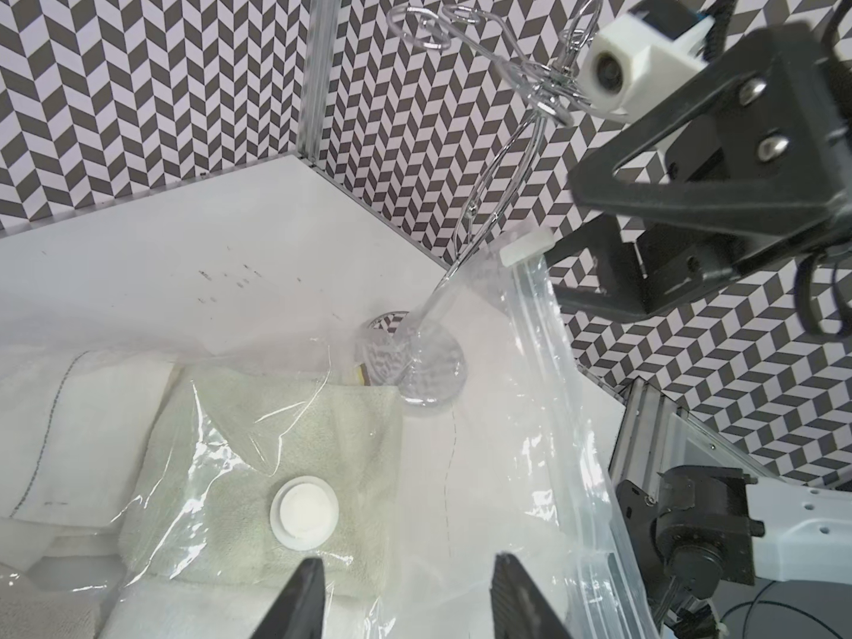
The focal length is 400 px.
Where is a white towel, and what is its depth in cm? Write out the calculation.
Position in the image: (24, 439)
Endpoints: (1, 517), (14, 346)
Span in pixels = √((14 − 1)² + (517 − 346)²) = 171 px
Actual span ≈ 13.2 cm
Distance = focal length × actual span ÷ span in pixels = 400 × 13.2 ÷ 171 = 30.9 cm
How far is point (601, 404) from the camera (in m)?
0.57
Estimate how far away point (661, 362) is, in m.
0.59
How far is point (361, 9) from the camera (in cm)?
60.8
